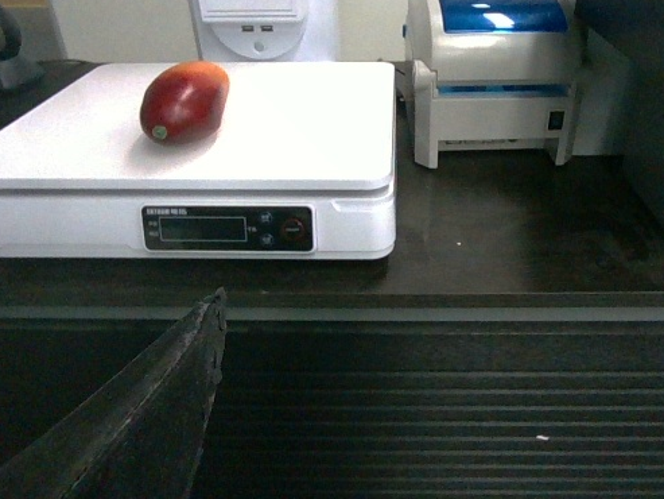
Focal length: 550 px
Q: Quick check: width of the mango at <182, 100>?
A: 6.3 cm, roughly.
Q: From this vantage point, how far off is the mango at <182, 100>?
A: 41.7 cm or so.
